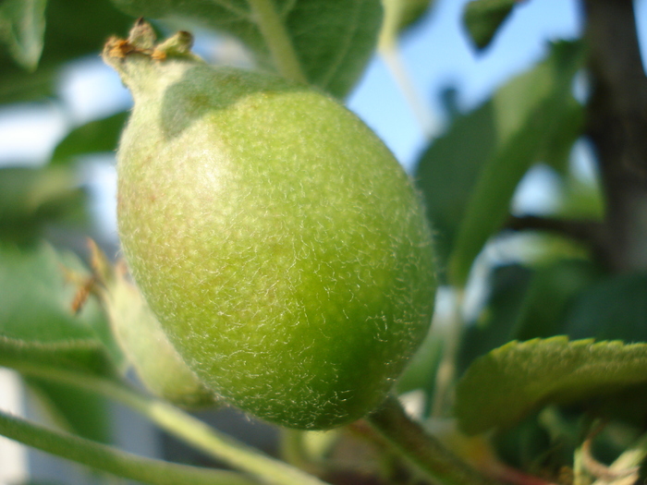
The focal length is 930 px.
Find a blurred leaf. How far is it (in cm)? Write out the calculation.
Location: (515, 148)
Edges: (450, 279), (568, 42)
Size in pixels = sqrt((568 - 450)^2 + (279 - 42)^2) = 265 px
Real size: about 4.5 cm
Distance = focal length * real size / size in pixels = 930 * 4.5 / 265 = 15.8 cm
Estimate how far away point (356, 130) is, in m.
0.119
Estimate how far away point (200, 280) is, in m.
0.110
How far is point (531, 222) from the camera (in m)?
0.183
